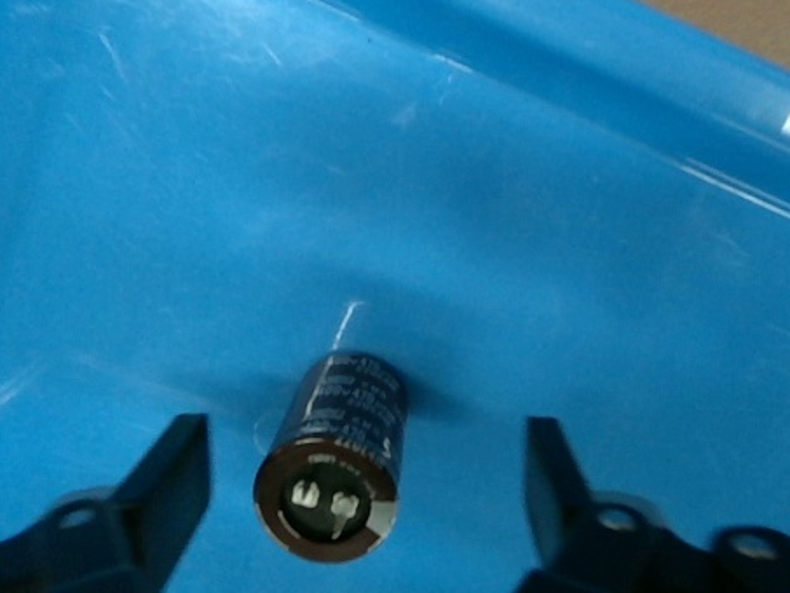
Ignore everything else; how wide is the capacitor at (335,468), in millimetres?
About 27mm across.
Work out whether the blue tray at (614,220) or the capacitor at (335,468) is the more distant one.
The blue tray is deeper.
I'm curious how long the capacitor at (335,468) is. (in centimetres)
I'd say 5.1cm.
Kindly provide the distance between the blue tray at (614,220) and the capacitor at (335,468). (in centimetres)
About 8.7cm apart.
